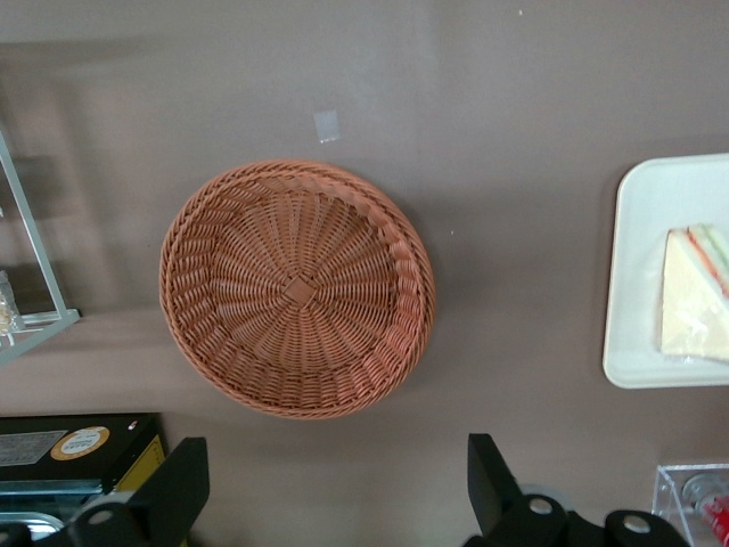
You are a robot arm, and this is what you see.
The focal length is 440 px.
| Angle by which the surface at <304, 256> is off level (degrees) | 1 |
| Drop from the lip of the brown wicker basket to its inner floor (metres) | 0.043 |
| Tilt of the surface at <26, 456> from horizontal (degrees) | 89 |
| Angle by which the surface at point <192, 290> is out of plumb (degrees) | 30 |
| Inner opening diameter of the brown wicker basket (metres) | 0.274 |
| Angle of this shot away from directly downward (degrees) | 18 |
